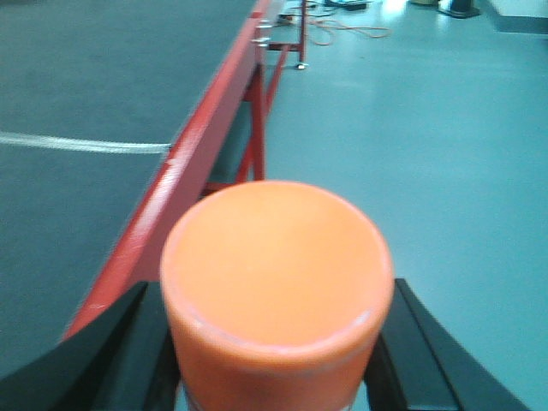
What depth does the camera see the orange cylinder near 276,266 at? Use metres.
0.088 metres, roughly.
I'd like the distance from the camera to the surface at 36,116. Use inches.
The surface at 36,116 sits about 30.3 inches away.
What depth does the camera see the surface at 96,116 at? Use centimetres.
76.5 centimetres from the camera.
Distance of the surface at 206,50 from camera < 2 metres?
Yes
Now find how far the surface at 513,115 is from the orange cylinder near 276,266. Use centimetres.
Around 235.6 centimetres, point to point.
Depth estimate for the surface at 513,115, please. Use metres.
It's roughly 2.079 metres from the lens.
